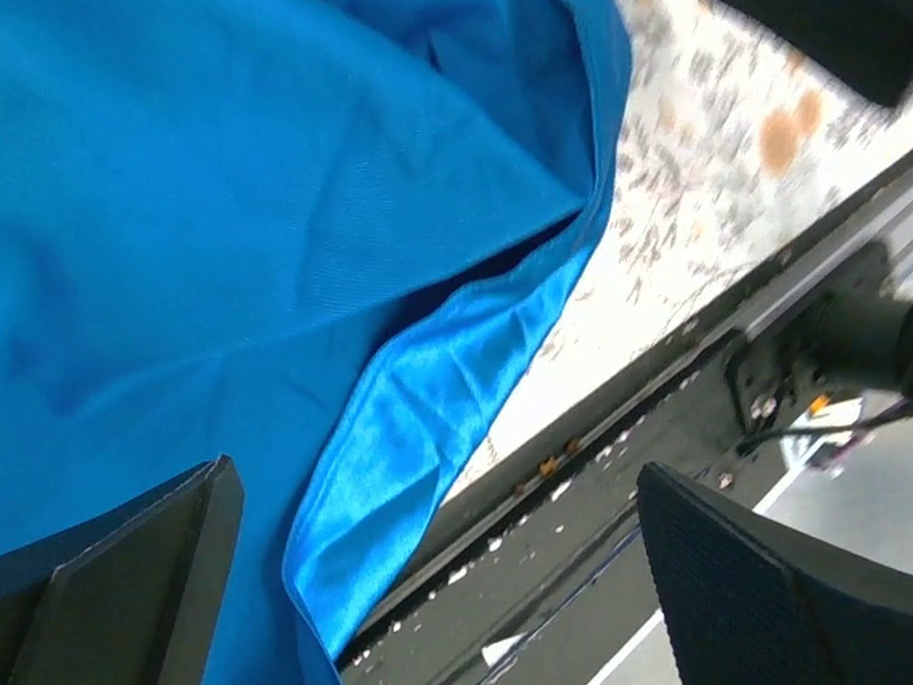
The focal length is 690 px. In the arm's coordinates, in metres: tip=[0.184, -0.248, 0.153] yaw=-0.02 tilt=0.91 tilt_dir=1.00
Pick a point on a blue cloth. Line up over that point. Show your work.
Blue cloth: at (177, 225)
Where the gripper would land: (232, 391)
Gap right in the picture ≈ -0.018 m
Gap up in the picture ≈ 0.062 m
Picture right, in the arm's axes = (cos(yaw), sin(yaw)) = (cos(-0.02), sin(-0.02)) = (1.000, -0.020)
Picture up, in the arm's axes = (-sin(yaw), cos(yaw)) = (0.020, 1.000)
Move = gap right × picture right + gap up × picture up = -0.018 × (1.000, -0.020) + 0.062 × (0.020, 1.000) = (-0.017, 0.062) m
New position = tip + move = (0.184, -0.248) + (-0.017, 0.062) = (0.167, -0.186) m
Distance to move = √((-0.017)² + 0.062²) = 0.064 m
Lined up before moving (within 0.02 m)? 0.064 ≥ 0.02, so no
